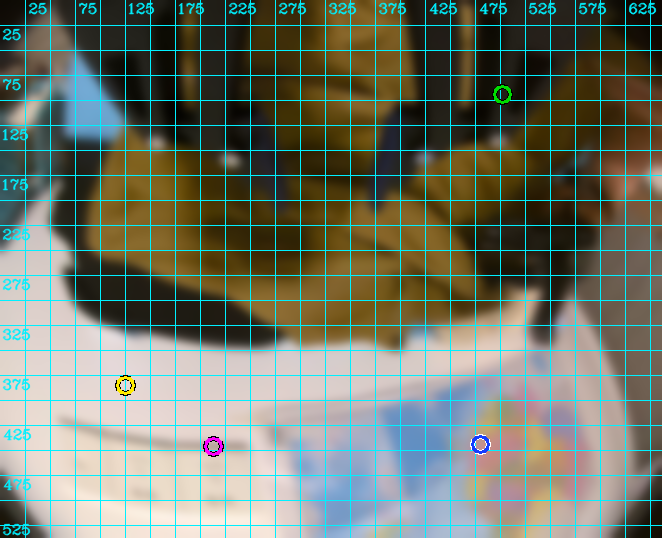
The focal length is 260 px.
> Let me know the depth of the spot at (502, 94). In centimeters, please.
4.4
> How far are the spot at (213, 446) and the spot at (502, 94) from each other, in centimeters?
33.9
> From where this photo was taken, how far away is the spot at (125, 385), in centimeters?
21.0
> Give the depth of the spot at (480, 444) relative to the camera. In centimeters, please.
29.6
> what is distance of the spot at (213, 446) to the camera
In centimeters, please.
20.8
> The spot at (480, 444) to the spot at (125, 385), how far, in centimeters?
52.9
